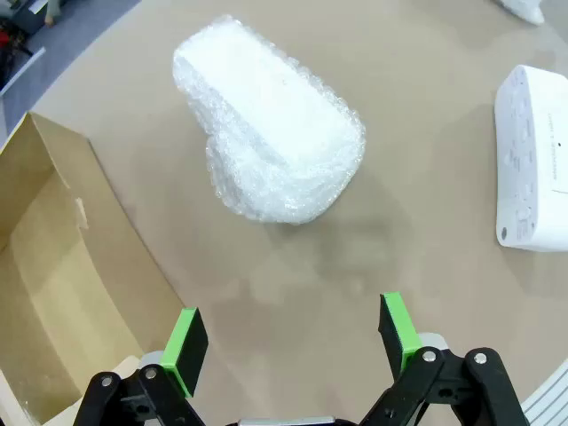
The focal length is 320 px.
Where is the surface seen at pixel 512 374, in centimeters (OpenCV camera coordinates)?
(19.6, 13.6, 21.1)

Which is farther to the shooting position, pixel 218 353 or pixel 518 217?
pixel 218 353

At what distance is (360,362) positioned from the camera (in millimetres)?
233

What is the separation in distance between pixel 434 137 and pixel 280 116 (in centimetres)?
14.2

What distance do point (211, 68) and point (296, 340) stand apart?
0.676 ft

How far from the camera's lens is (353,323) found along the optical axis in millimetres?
238

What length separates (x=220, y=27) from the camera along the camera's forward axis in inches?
7.66

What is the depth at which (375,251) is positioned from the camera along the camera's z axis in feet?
0.790

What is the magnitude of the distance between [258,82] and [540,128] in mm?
186

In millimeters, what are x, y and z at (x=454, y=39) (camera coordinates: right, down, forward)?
(158, -171, 246)

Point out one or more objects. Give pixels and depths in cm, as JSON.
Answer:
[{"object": "open cardboard box", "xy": [54, 266], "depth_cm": 28.1}]

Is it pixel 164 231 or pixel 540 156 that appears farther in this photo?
pixel 164 231

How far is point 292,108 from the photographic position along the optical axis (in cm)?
17.5

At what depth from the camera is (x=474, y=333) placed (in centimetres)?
22.1

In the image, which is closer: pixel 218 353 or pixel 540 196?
pixel 540 196

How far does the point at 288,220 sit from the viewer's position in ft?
0.619

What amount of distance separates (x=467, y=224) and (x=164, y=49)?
334 millimetres

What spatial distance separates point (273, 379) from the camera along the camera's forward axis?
0.794 feet
